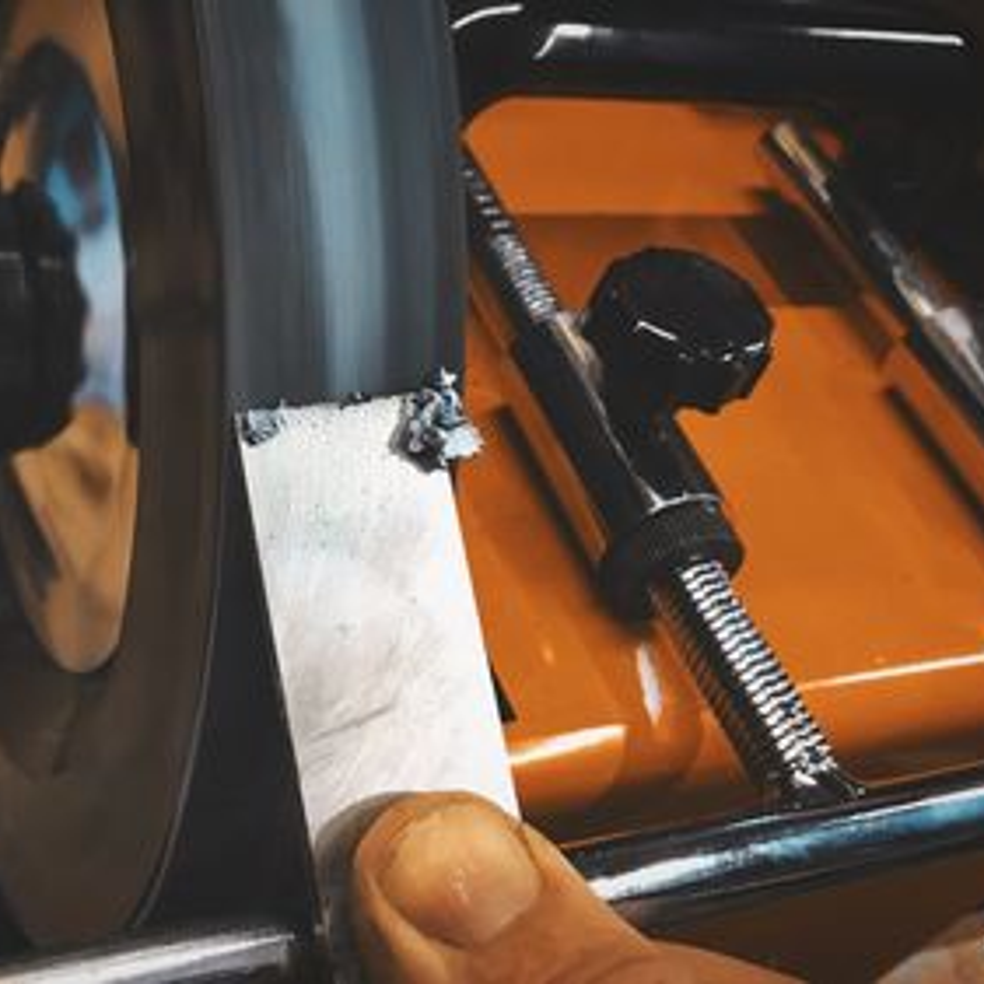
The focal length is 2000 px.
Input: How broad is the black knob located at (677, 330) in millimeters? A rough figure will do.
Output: 29
